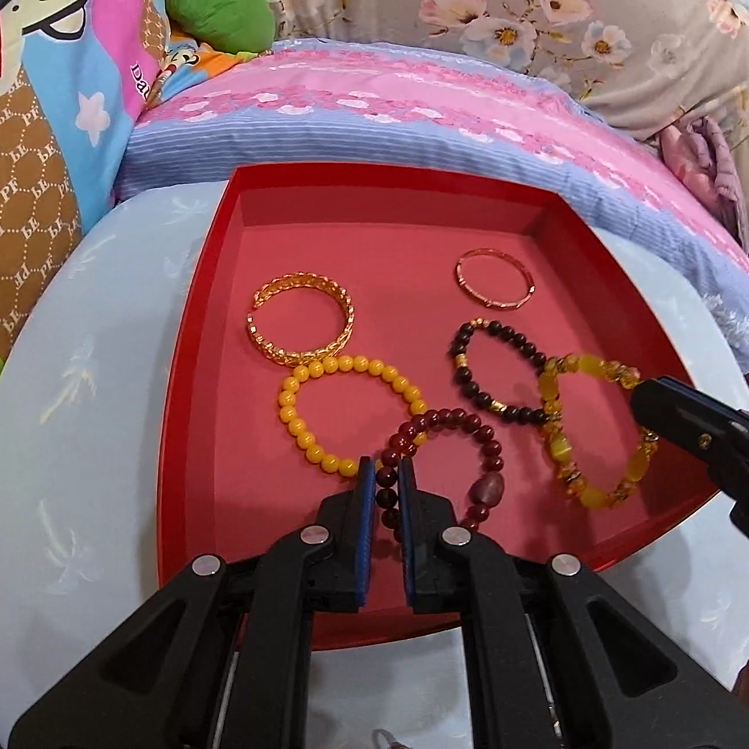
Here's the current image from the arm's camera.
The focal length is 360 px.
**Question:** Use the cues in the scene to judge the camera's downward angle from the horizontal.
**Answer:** approx. 57 degrees

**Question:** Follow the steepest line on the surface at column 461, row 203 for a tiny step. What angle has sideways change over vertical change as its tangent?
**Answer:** approx. 4 degrees

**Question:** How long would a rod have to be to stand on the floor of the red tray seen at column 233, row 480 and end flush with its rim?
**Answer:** approx. 46mm

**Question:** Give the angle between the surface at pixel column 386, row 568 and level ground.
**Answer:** approx. 0 degrees

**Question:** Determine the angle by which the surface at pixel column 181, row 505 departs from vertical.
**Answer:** approx. 1 degree

